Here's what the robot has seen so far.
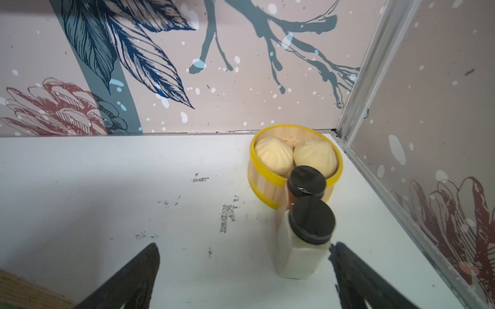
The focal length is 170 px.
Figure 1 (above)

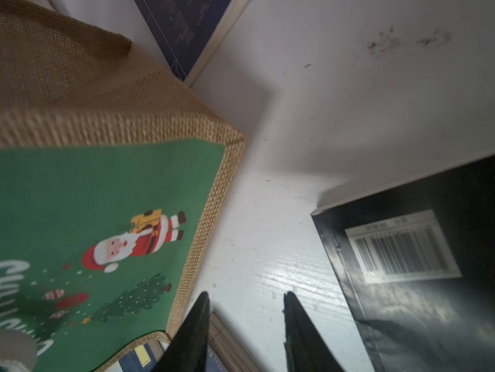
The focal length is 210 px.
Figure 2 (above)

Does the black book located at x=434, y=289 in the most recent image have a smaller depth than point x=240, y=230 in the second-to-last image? Yep
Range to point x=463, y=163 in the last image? 8.4 cm
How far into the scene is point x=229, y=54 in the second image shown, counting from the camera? 15.2 cm
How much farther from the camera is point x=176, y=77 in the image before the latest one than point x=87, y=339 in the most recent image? 24.4 cm
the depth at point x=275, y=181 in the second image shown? 14.8 cm
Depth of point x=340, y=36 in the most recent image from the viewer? 11.4 cm
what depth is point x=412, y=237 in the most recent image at 9.7 cm
